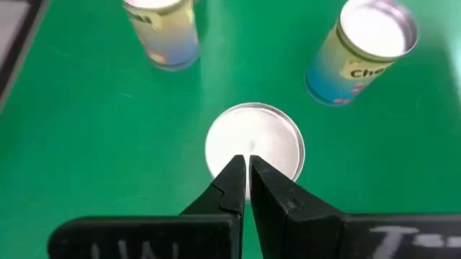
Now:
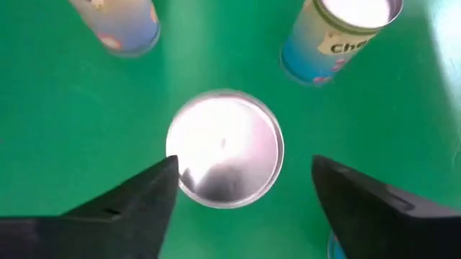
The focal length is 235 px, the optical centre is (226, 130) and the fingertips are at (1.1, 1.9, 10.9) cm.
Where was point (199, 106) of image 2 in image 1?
[234, 115]
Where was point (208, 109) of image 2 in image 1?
[241, 118]
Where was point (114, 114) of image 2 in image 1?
[156, 120]
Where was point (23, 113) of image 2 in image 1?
[77, 113]
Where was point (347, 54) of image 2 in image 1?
[366, 79]
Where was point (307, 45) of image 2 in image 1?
[329, 69]
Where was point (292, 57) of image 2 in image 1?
[315, 79]
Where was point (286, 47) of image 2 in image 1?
[310, 71]
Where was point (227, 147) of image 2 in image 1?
[255, 149]
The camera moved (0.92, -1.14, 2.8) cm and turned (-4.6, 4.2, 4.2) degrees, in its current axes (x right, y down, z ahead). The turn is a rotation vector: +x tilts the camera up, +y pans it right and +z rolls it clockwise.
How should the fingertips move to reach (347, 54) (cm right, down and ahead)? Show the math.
Same point in image 1: (366, 79)
Lens distortion: small
With the camera's turn undone = (366, 79) rotated by (4.6, -4.2, -4.2) degrees = (342, 52)
Parallax in x = 342 - 347 = -5 px, too small to triangulate
Depth ≈ 19.9 cm
Right of the camera = (x - centre x) × depth / focal length = (347 - 226) × 19.9 / 235 = 10.2 cm
Down from the camera = (y - centre y) × depth / focal length = (54 - 130) × 19.9 / 235 = -6.4 cm
From the fingertips = (right, down, depth) - fingertips = (10.2, -6.4, 19.9) - (1.1, 1.9, 10.9) = (9.1, -8.3, 9.0) cm
Between the fingers? no
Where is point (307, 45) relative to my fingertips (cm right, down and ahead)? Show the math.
Same point in image 1: (329, 69)
Lens distortion: small
With the camera's turn undone = (329, 69) rotated by (4.6, -4.2, -4.2) degrees = (306, 44)
Parallax in x = 306 - 307 = -1 px, too small to triangulate
Depth ≈ 20.9 cm
Right of the camera = (x - centre x) × depth / focal length = (307 - 226) × 20.9 / 235 = 7.2 cm
Down from the camera = (y - centre y) × depth / focal length = (45 - 130) × 20.9 / 235 = -7.6 cm
From the fingertips = (right, down, depth) - fingertips = (7.2, -7.6, 20.9) - (1.1, 1.9, 10.9) = (6.1, -9.5, 10.0) cm
Between the fingers? no
